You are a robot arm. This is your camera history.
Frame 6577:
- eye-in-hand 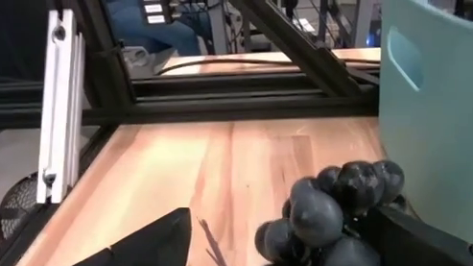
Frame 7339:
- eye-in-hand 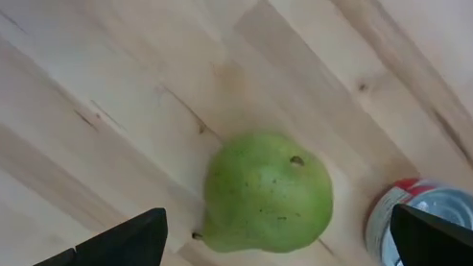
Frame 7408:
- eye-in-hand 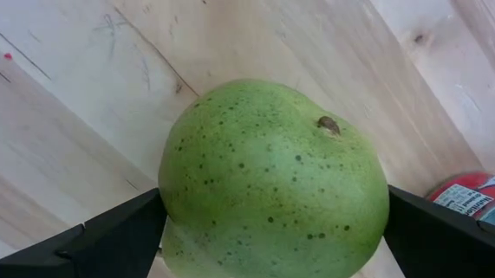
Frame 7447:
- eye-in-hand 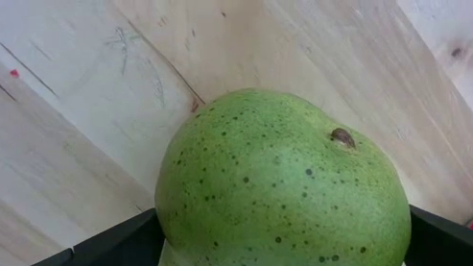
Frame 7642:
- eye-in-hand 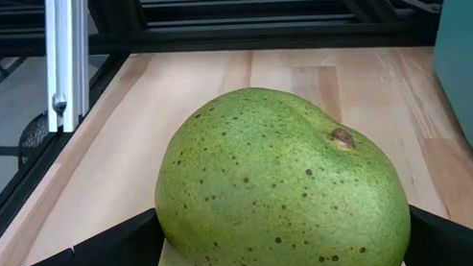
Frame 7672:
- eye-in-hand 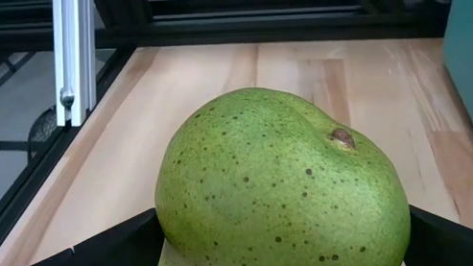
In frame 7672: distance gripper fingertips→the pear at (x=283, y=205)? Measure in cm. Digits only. 3.3
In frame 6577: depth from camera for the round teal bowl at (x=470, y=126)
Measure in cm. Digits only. 13.2
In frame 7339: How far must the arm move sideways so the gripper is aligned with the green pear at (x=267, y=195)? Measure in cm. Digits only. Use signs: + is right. -0.5
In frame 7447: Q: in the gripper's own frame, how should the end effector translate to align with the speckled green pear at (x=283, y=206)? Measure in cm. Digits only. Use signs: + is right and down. [-0.4, -2.0]
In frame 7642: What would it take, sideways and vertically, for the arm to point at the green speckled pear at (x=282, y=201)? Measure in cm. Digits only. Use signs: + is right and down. [-0.4, -2.1]
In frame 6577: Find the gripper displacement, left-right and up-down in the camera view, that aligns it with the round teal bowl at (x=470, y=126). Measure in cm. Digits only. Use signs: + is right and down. [8.1, -2.7]
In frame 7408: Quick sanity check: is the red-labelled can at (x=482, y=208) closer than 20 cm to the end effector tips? Yep
